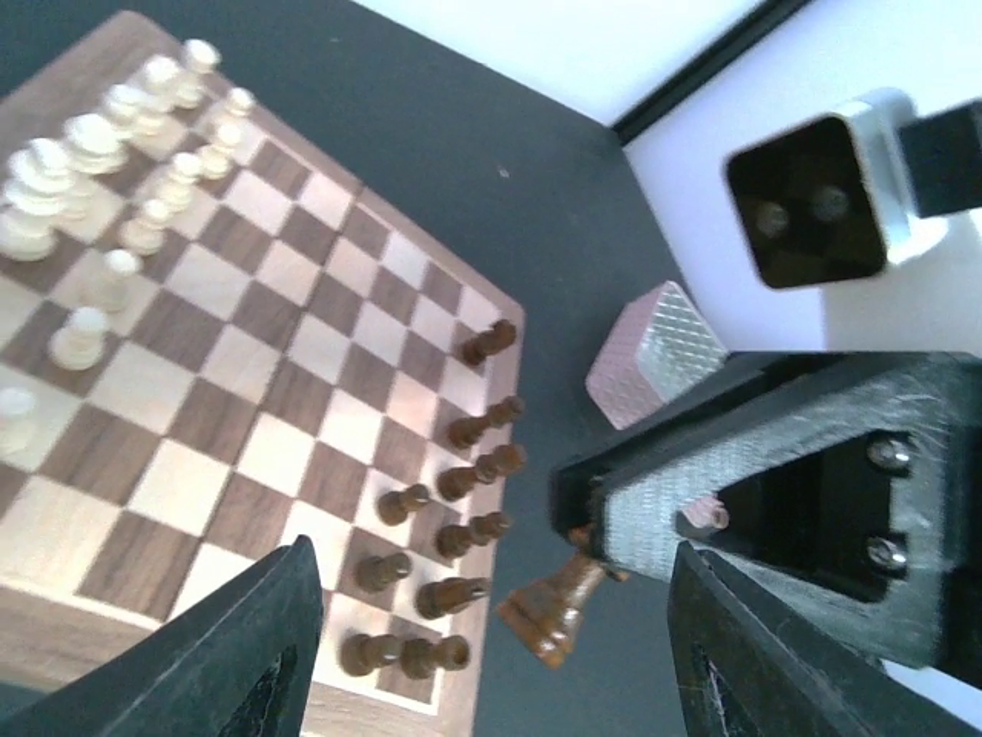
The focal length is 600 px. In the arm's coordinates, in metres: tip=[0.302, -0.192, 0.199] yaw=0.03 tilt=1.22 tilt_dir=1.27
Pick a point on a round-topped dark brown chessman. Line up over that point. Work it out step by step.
Round-topped dark brown chessman: at (365, 653)
Spot straight below the gripper: (157, 697)
Error right in the image ≈ 0.067 m
Error up in the image ≈ 0.022 m
Image right, in the arm's axes = (cos(yaw), sin(yaw)) = (cos(0.03), sin(0.03)) = (1.000, 0.030)
Image up, in the arm's axes = (-sin(yaw), cos(yaw)) = (-0.030, 1.000)
Move = error right · image right + error up · image up = 0.067 · (1.000, 0.030) + 0.022 · (-0.030, 1.000) = (0.066, 0.024) m
New position = tip + move = (0.302, -0.192) + (0.066, 0.024) = (0.368, -0.168) m
Distance to move = √(0.066² + 0.024²) = 0.070 m
Lined up before moving (within 0.02 m)? 0.070 ≥ 0.02, so no
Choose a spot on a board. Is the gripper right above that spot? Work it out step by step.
Board: at (278, 384)
Spot straight below the gripper: (157, 697)
Error right in the image ≈ 0.009 m
Error up in the image ≈ 0.129 m
Image right, in the arm's axes = (cos(yaw), sin(yaw)) = (cos(0.03), sin(0.03)) = (1.000, 0.030)
Image up, in the arm's axes = (-sin(yaw), cos(yaw)) = (-0.030, 1.000)
Move = error right · image right + error up · image up = 0.009 · (1.000, 0.030) + 0.129 · (-0.030, 1.000) = (0.005, 0.129) m
New position = tip + move = (0.302, -0.192) + (0.005, 0.129) = (0.307, -0.063) m
Distance to move = √(0.005² + 0.129²) = 0.129 m
Lined up (within 0.02 m)? 0.129 ≥ 0.02, so no
